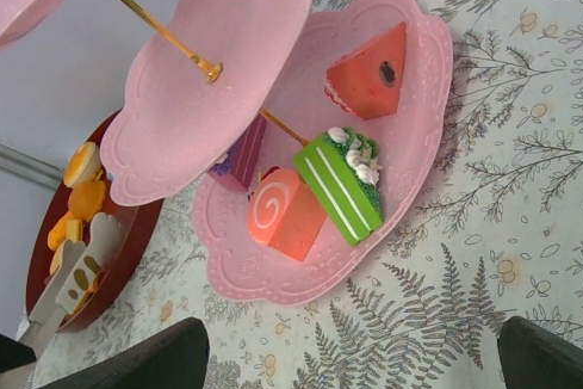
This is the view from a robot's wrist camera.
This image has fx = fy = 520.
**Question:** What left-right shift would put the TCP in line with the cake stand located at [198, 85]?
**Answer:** Approximately 10.4 cm left.

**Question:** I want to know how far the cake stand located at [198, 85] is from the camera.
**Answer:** Somewhere near 34.1 cm.

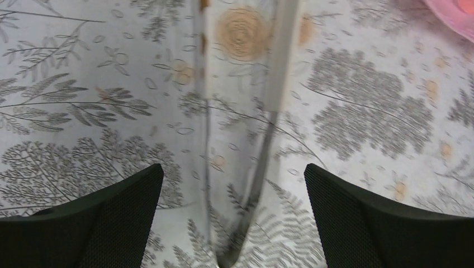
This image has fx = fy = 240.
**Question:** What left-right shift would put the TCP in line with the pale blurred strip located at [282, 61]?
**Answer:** Approximately 3.6 cm right.

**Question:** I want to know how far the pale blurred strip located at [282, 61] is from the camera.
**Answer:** Somewhere near 18.2 cm.

